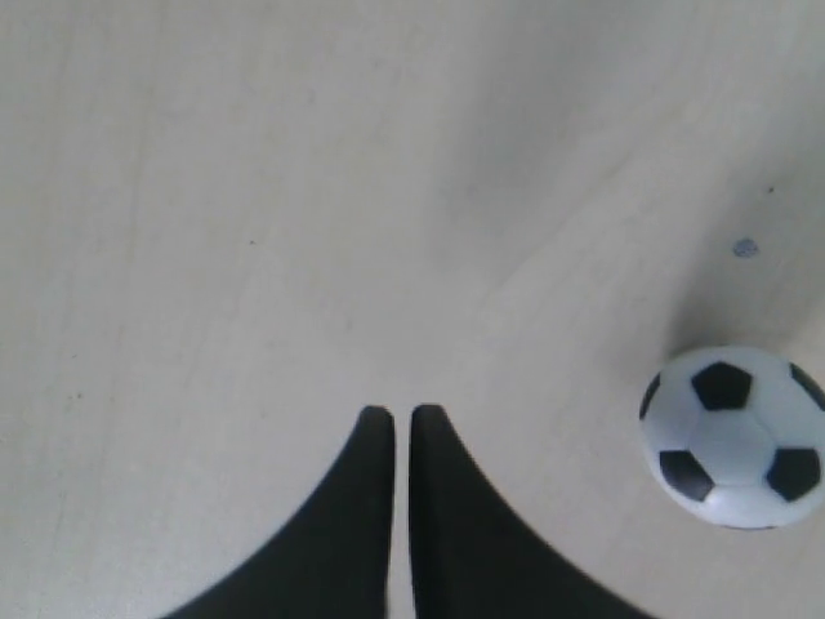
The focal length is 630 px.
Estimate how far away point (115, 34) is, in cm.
11.1
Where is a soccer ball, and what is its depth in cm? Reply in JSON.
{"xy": [734, 437], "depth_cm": 11.1}
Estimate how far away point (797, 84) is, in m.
0.121
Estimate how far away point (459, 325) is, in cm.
13.6
